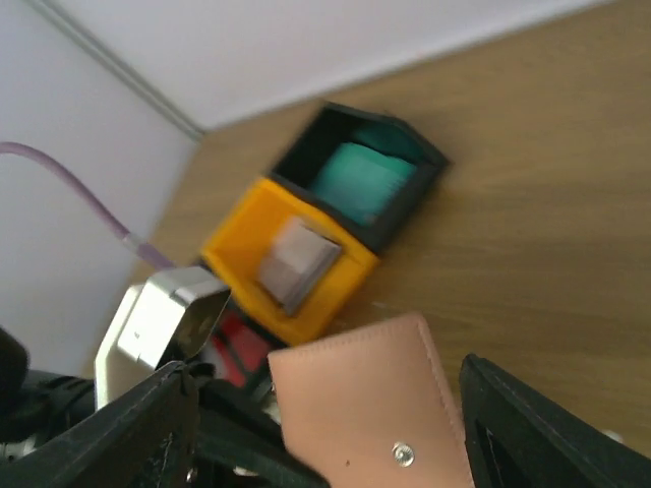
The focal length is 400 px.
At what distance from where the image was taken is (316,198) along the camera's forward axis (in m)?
0.398

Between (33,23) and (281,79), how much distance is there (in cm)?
43.6

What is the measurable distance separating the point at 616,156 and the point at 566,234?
0.265 feet

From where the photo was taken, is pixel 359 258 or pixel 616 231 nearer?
pixel 616 231

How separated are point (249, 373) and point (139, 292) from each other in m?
0.265

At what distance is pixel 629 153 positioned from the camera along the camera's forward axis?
0.324 m

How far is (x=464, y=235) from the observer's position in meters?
0.376

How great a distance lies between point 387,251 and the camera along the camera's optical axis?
1.377 feet

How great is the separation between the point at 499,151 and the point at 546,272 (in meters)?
0.142

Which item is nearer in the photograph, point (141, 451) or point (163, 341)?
point (141, 451)

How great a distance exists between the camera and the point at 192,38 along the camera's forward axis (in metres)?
0.672

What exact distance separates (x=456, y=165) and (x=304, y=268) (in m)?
0.200

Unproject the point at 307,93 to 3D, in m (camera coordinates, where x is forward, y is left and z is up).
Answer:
(0.693, 0.034, 0.266)

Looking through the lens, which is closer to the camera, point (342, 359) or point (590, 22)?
point (342, 359)

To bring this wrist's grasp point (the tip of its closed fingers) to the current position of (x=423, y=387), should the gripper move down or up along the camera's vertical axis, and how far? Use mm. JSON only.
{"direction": "down", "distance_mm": 24}

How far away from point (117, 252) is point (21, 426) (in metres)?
0.649

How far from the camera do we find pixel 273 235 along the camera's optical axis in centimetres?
51.0

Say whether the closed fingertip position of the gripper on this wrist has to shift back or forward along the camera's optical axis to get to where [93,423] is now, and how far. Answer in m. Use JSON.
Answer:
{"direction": "back", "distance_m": 0.031}

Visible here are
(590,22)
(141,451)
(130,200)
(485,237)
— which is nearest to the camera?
(141,451)

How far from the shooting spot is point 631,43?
0.371m

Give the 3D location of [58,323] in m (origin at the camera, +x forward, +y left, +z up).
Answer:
(0.699, 0.477, -0.139)

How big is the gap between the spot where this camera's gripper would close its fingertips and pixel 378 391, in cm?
8.0

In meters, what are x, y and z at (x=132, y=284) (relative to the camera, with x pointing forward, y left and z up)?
(0.741, 0.364, -0.072)

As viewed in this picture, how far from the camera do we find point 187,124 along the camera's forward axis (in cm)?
88.9

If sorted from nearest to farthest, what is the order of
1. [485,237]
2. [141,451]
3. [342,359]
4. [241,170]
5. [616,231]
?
[141,451], [342,359], [616,231], [485,237], [241,170]

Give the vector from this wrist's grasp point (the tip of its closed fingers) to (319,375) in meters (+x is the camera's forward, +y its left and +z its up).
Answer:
(0.083, 0.004, -0.025)

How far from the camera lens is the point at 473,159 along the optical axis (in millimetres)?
413
